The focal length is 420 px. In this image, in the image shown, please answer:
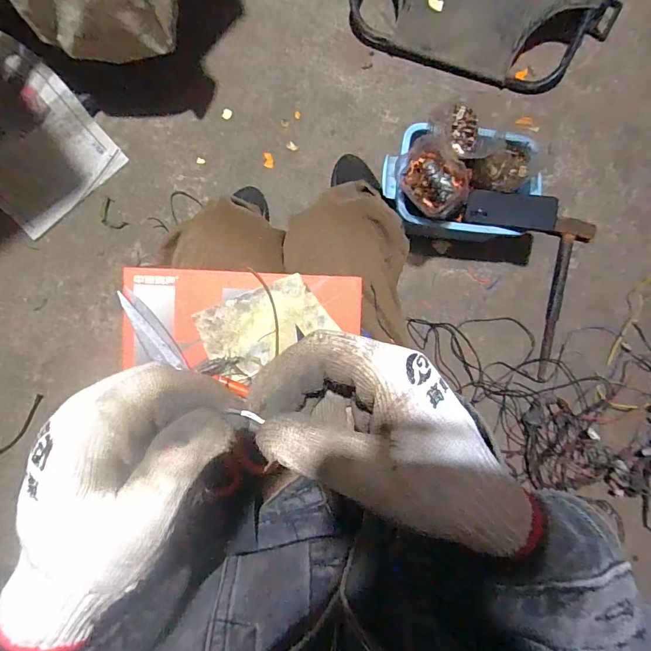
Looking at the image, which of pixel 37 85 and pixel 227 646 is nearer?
pixel 227 646

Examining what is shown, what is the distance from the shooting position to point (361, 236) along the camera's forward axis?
18.38 inches

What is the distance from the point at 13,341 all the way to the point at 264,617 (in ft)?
2.949

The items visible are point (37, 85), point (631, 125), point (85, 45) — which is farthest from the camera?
point (631, 125)

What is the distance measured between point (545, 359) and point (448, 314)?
0.761ft

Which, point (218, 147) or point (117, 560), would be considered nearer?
point (117, 560)

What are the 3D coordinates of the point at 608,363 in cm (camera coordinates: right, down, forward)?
(61.6, 8.3, 91.3)

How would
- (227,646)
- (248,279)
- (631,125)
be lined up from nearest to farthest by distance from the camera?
1. (227,646)
2. (248,279)
3. (631,125)

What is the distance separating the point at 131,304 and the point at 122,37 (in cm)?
59.3

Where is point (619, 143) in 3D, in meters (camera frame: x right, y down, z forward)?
(0.634, -0.393, 0.906)

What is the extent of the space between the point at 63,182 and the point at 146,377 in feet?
2.983

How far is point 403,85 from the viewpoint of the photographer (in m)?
0.919

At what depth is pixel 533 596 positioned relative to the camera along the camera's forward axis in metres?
0.207

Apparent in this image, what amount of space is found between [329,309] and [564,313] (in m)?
0.738

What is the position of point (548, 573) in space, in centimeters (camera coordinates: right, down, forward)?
(11.1, 12.3, 20.8)

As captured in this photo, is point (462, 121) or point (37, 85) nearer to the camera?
point (462, 121)

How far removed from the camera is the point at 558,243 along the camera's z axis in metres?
0.896

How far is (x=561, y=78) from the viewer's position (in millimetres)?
915

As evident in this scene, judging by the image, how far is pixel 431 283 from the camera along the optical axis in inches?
36.31

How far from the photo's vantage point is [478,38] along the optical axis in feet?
2.838

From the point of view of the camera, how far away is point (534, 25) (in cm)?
84.7

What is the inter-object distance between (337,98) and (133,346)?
78.9 centimetres

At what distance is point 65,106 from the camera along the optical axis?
846 millimetres
